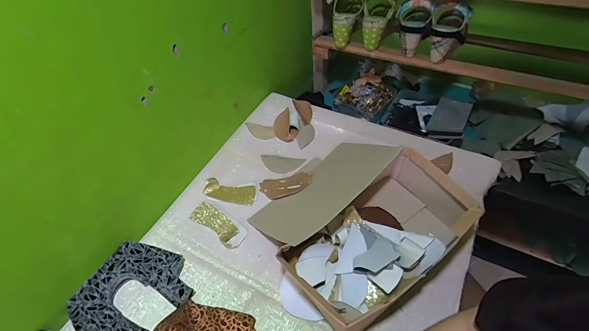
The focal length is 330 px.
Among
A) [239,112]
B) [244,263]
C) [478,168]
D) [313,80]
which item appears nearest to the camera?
[244,263]

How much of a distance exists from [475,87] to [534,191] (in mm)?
402

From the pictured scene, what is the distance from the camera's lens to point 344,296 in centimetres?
58.6

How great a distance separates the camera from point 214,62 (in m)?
0.76

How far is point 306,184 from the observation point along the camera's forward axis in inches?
29.46

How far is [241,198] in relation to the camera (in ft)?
2.49

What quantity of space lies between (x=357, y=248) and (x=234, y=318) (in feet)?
0.82

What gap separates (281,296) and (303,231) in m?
0.14

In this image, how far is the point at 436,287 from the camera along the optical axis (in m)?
0.61

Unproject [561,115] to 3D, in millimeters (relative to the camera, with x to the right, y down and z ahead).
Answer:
(819, -155, 1049)

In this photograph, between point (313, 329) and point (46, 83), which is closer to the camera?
point (46, 83)

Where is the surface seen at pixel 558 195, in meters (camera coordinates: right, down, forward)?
(0.672, 0.077, 0.877)

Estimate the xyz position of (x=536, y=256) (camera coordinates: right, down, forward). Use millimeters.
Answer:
(851, 320, 1212)

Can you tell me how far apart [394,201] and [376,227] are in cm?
11.1

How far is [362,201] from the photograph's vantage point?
0.79 metres

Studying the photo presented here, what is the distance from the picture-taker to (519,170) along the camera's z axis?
0.92 meters

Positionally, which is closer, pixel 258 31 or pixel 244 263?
pixel 244 263

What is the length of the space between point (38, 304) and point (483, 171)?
930mm

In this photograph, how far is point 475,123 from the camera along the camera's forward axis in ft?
3.40

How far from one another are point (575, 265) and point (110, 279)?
1391 mm

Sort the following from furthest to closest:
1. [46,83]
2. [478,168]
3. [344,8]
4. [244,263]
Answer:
[344,8], [478,168], [244,263], [46,83]

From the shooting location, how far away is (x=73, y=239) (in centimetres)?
56.8

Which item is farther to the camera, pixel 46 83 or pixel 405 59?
pixel 405 59
